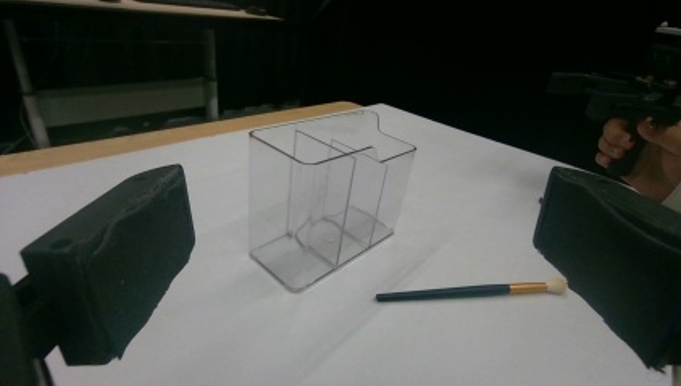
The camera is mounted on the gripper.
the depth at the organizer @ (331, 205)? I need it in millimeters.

approx. 231 millimeters

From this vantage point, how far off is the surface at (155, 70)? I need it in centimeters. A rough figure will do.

approx. 194 centimeters

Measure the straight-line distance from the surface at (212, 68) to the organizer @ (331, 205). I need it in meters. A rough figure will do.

approx. 1.82 meters

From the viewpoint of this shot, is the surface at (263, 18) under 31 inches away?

nope

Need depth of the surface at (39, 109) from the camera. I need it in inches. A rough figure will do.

approx. 55 inches

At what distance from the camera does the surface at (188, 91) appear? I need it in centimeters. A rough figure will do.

approx. 186 centimeters

